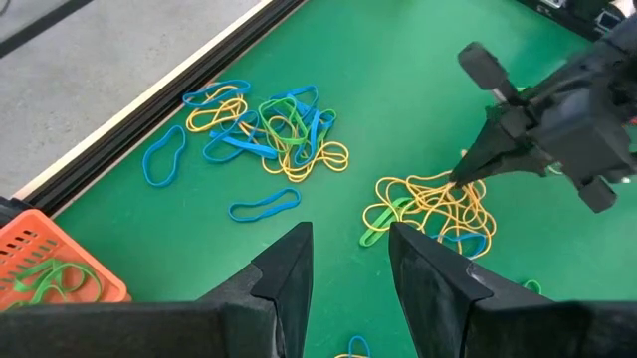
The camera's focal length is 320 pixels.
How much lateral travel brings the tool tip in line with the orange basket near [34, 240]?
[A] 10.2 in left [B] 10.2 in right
[A] 10.2 in left
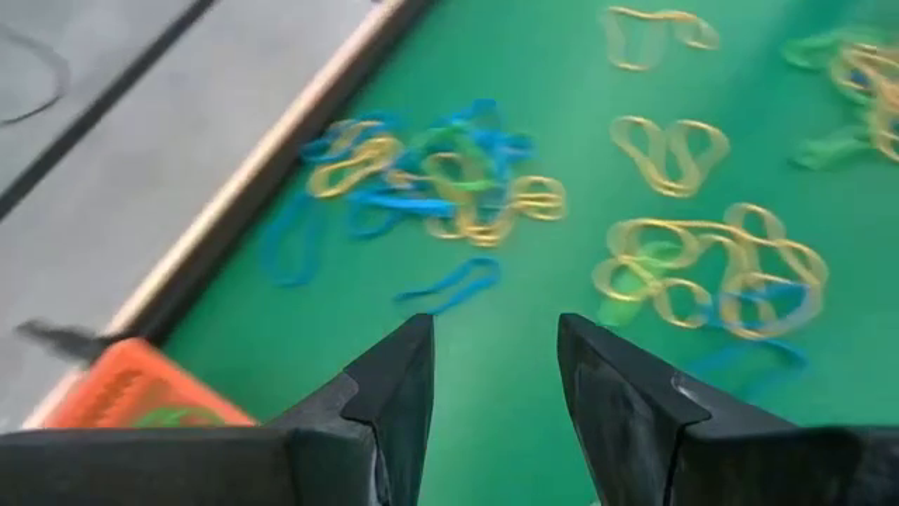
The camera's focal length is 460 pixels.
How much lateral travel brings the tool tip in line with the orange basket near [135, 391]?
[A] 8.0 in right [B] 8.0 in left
[B] 8.0 in left
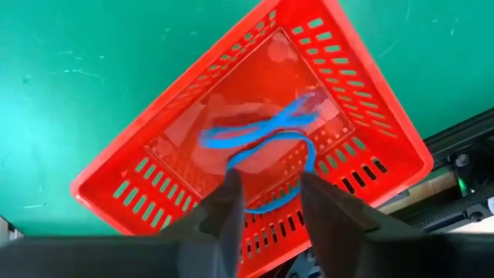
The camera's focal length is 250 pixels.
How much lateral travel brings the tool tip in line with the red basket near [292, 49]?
0.6 in right.
